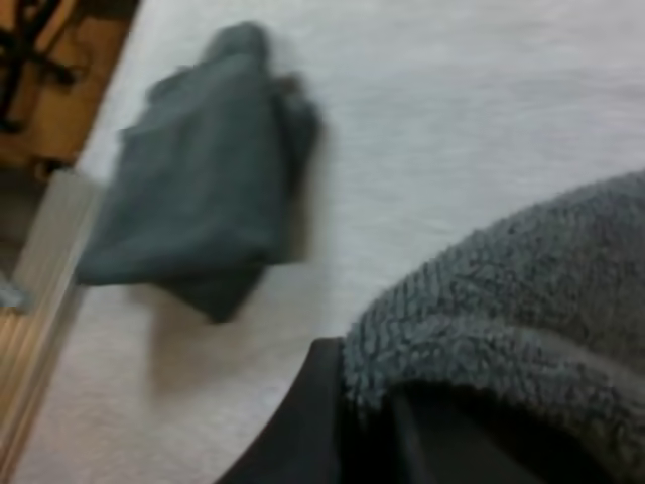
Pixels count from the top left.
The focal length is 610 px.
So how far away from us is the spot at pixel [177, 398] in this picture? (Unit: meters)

Roughly 0.372 meters.

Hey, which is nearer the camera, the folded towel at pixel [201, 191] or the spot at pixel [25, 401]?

The folded towel at pixel [201, 191] is closest.

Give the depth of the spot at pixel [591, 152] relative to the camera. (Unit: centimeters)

Approximately 27.0 centimeters.

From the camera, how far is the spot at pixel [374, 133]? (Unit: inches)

About 13.4 inches.

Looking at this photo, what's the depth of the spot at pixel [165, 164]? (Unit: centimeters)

35.3 centimeters, roughly.

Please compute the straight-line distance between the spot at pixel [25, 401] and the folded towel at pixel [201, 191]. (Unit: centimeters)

Roughly 25.1 centimeters in a straight line.

